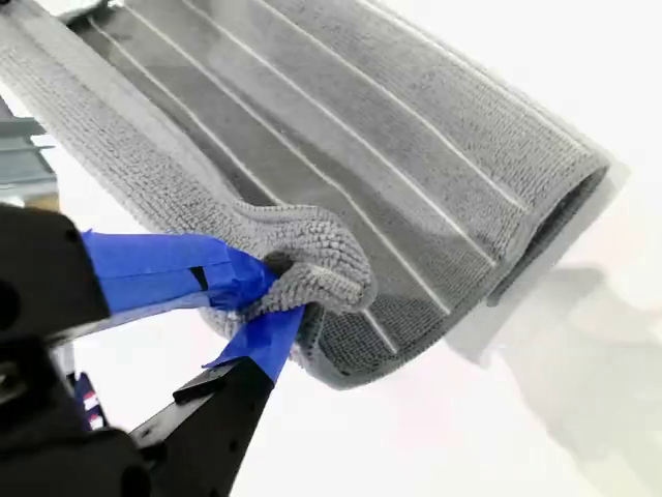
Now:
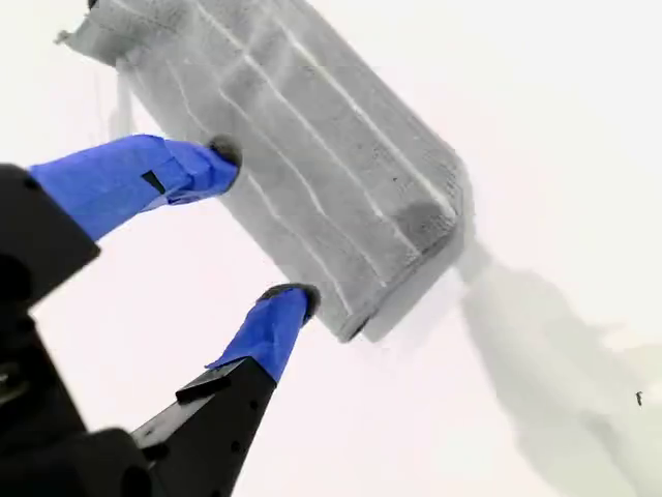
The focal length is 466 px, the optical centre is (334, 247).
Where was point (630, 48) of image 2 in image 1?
out of view
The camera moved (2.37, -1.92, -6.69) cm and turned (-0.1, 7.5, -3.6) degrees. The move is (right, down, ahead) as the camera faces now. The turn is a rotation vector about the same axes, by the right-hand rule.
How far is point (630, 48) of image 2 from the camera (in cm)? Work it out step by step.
Match in image 1: out of view, so can't triangulate
Estimated depth ≈ 16.0 cm
